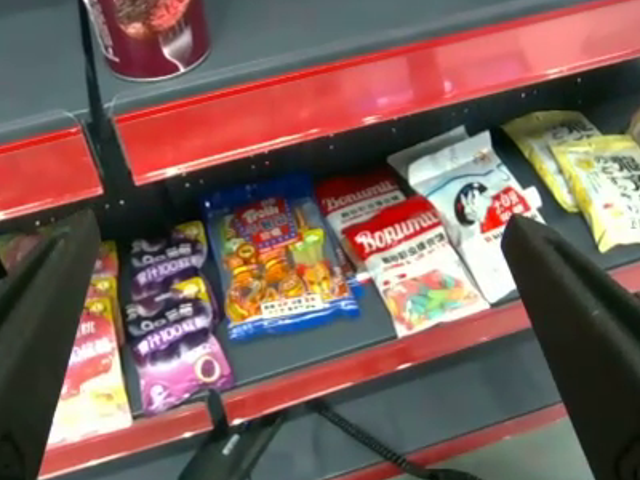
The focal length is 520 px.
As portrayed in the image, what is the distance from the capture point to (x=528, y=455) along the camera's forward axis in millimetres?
1067

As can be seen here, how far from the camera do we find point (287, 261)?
676 mm

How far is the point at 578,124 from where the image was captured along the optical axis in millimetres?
866

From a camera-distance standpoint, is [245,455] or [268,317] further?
[245,455]

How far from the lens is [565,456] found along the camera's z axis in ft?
3.522

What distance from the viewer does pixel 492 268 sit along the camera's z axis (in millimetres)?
699

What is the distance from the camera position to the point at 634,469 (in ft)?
0.281

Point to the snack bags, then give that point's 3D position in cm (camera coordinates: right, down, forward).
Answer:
(282,261), at (-5.0, 2.8, 67.5)

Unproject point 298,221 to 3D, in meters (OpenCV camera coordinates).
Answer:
(-0.031, -0.024, 0.714)

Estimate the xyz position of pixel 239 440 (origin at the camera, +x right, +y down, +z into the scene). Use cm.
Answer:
(-14.5, 35.9, 91.4)

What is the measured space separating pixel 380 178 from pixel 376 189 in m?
0.028

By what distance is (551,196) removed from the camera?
31.37 inches

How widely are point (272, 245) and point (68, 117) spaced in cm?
42.6

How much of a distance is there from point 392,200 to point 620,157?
13.83 inches

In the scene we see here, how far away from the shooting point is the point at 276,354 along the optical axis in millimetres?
629

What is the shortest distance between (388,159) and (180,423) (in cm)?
48.1

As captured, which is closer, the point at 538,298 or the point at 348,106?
the point at 538,298

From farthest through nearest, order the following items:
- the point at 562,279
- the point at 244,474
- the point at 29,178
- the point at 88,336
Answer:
1. the point at 244,474
2. the point at 88,336
3. the point at 29,178
4. the point at 562,279
